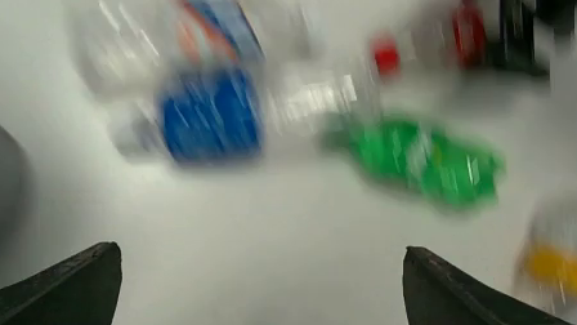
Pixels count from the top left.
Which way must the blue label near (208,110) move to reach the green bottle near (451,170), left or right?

right

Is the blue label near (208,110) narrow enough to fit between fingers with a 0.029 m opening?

No

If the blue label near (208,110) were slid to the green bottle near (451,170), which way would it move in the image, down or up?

down

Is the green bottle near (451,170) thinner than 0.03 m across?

No

